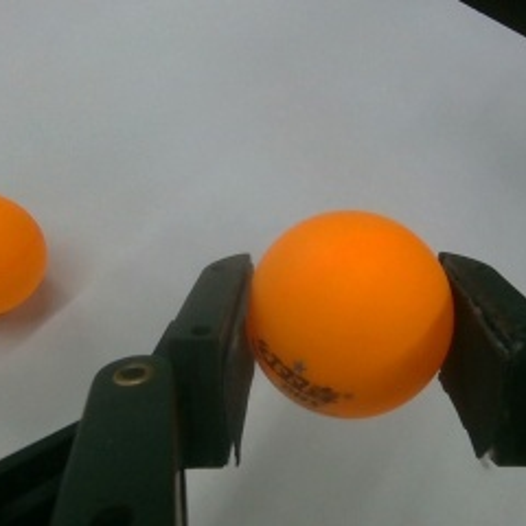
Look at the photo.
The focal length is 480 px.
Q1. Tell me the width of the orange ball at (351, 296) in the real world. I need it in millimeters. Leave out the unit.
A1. 32

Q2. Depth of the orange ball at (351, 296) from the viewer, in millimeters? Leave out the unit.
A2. 67

